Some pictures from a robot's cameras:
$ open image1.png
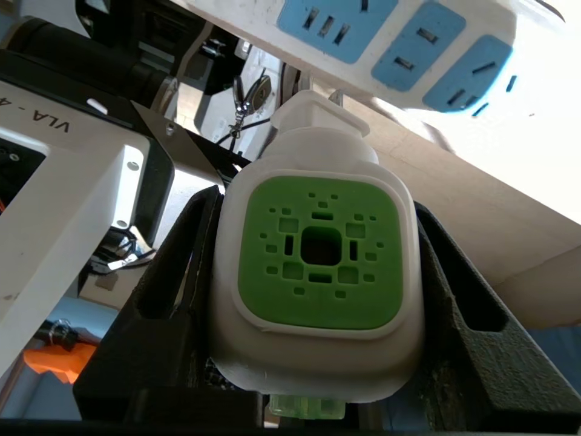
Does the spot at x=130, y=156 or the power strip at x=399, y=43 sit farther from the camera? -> the spot at x=130, y=156
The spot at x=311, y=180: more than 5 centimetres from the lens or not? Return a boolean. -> true
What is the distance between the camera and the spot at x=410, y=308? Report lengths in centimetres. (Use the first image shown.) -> 9.2 centimetres
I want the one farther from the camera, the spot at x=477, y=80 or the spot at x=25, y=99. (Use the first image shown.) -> the spot at x=25, y=99
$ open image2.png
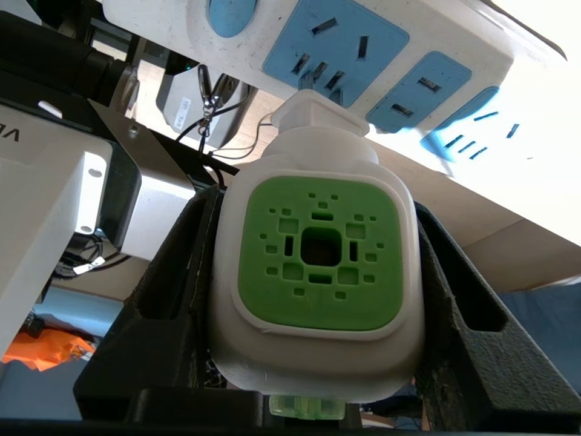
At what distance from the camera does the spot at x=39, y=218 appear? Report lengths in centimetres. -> 26.8 centimetres
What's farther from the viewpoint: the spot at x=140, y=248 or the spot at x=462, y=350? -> the spot at x=140, y=248
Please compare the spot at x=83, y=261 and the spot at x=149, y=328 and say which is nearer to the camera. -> the spot at x=149, y=328
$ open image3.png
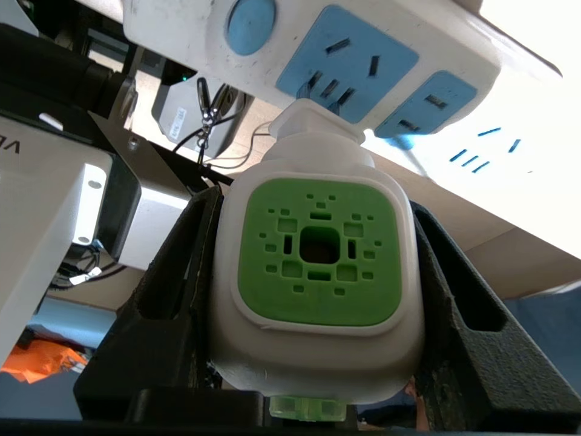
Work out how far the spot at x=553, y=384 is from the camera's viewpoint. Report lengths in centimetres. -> 7.3 centimetres
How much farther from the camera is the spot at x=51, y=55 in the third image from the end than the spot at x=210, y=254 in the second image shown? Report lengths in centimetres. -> 28.0 centimetres
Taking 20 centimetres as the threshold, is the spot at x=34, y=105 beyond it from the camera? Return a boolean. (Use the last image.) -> true
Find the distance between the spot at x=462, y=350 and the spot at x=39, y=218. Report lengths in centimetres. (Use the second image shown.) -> 28.5 centimetres
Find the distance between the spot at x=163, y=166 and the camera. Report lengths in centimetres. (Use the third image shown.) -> 34.9 centimetres
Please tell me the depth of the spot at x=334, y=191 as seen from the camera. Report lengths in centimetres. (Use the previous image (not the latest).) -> 9.5 centimetres
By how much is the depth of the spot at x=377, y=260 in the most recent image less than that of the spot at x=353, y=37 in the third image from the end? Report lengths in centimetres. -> 5.8 centimetres
